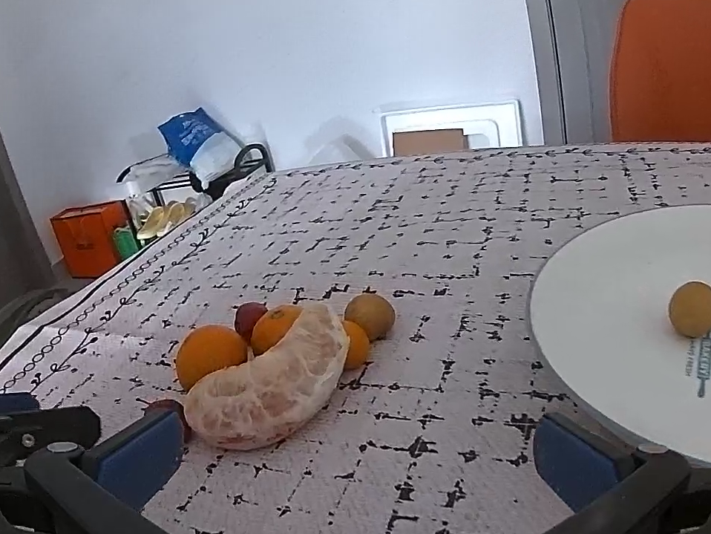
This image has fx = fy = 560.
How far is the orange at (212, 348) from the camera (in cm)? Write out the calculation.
Physical span ≈ 3.7 cm
Opposite edges: (175, 367), (239, 335)
Span in pixels = √((239 − 175)² + (367 − 335)²) = 72 px
Depth = focal length × physical span ÷ span in pixels = 560 × 3.7 ÷ 72 = 28.8 cm
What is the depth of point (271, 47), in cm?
183.3
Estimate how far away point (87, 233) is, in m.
2.360
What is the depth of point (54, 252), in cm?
256.8
